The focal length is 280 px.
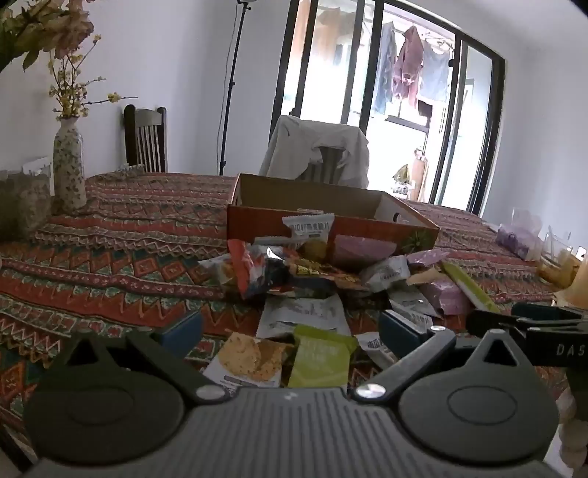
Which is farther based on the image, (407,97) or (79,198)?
(407,97)

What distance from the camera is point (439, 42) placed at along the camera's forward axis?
7.664ft

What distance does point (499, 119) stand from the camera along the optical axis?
2.120 metres

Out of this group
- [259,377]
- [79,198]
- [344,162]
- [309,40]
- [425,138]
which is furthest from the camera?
[425,138]

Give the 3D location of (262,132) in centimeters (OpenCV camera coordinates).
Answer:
(-23.0, -87.1, 200.4)

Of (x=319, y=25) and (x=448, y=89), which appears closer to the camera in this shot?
(x=319, y=25)

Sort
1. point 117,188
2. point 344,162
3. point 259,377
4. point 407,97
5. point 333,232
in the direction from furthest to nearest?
point 407,97
point 344,162
point 117,188
point 333,232
point 259,377

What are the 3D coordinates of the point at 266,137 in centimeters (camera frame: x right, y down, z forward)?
(-20.0, -83.9, 202.9)

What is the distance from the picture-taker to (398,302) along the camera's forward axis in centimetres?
29.6

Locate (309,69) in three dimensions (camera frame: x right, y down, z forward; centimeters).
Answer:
(14.2, -142.9, 191.1)

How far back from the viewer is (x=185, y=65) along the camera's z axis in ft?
4.336

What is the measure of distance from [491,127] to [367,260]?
303.5 centimetres

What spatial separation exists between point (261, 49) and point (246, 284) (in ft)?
6.995

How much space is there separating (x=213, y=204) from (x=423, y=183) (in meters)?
4.022

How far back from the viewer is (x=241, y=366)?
195mm

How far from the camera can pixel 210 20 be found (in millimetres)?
1501

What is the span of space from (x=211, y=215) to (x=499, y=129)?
10.293ft

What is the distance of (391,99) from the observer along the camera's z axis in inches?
98.45

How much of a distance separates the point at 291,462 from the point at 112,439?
36 mm

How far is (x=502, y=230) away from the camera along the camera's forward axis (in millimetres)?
632

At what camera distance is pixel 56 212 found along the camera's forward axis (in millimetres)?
404

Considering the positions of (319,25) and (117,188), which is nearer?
(117,188)

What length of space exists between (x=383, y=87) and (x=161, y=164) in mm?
2321
